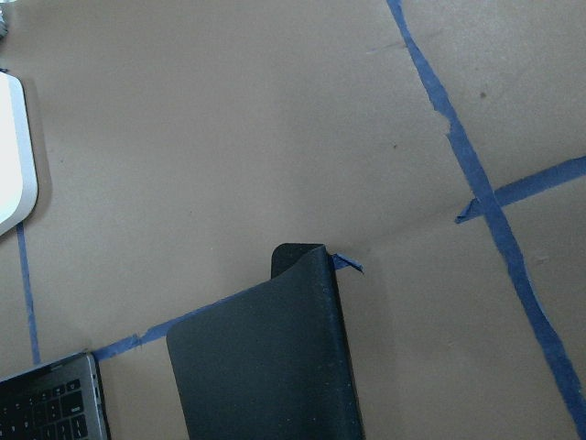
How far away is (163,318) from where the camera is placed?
0.323m

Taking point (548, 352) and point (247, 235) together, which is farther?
point (247, 235)

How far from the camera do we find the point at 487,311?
224mm

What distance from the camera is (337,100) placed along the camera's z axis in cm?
28.0

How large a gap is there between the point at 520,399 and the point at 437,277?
0.072 m

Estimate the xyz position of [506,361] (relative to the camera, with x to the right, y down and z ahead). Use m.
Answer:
(0.109, 0.073, 0.217)

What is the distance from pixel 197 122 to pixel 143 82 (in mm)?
77

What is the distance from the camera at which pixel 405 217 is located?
25.0 cm

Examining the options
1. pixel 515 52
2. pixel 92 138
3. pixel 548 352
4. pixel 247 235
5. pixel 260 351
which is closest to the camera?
pixel 548 352

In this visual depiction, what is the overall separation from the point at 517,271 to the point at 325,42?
18.9 centimetres

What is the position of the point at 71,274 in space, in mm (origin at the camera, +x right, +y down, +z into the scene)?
(-198, 50, 376)

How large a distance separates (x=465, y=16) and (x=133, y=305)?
310 millimetres

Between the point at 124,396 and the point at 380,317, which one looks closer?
the point at 380,317

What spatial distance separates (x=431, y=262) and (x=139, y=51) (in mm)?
306

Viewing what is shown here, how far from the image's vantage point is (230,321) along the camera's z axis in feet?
0.950

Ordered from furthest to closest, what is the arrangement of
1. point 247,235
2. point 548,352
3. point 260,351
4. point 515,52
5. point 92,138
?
point 92,138
point 247,235
point 260,351
point 515,52
point 548,352

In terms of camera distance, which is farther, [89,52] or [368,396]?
[89,52]

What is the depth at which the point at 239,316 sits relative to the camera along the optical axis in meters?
0.286

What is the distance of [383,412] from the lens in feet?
0.791

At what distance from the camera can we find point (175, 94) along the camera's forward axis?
0.347m

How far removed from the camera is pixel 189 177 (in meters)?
0.329

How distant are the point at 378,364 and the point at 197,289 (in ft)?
0.462

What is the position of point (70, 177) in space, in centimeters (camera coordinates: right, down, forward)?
(-20.8, -3.8, 39.5)
